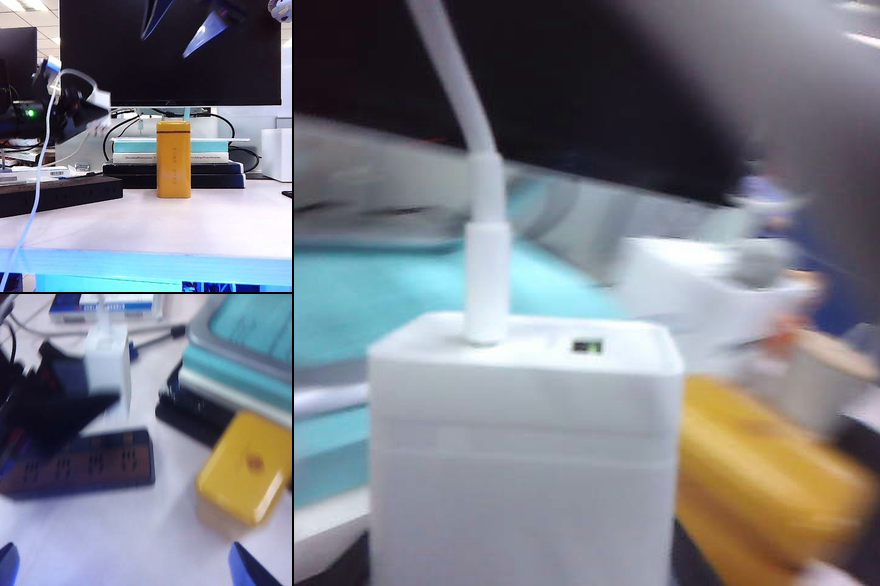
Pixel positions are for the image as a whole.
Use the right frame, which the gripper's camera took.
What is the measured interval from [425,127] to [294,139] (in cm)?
16.5

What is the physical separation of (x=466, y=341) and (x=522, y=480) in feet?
0.07

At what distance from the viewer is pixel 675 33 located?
31.2 centimetres

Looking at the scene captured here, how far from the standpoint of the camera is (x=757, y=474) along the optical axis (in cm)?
18.0

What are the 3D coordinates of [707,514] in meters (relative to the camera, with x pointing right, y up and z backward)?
(0.040, -0.074, -0.185)

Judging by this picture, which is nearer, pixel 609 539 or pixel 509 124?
pixel 609 539

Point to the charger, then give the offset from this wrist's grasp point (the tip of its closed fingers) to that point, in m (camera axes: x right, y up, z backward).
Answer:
(522, 453), offset (0.002, 0.018, 0.024)

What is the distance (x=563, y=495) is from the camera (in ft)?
0.24

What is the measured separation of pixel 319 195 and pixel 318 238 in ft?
0.26

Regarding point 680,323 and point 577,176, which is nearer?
point 577,176

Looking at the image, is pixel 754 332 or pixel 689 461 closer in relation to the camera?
pixel 689 461

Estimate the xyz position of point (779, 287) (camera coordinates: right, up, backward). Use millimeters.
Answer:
(197, 6, -569)

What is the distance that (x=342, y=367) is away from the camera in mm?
202

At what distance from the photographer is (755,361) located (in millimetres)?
616

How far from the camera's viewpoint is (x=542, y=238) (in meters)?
0.55

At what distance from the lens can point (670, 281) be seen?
49.9cm

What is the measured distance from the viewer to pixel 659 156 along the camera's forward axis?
36.1 centimetres
